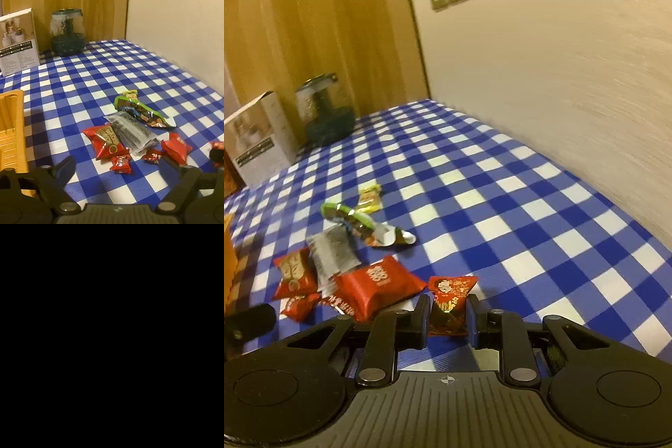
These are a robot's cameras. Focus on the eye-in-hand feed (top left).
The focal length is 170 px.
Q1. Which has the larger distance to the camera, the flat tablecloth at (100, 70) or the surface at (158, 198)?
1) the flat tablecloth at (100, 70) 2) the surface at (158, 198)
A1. 1

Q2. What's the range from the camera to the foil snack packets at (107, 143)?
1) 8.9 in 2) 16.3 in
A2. 1

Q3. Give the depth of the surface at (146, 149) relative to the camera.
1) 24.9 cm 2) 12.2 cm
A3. 1

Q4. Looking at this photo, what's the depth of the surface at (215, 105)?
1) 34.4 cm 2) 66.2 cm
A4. 1

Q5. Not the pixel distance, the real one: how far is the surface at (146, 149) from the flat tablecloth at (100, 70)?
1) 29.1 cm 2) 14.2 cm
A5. 1

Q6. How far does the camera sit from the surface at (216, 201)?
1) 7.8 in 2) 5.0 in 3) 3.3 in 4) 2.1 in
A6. 4

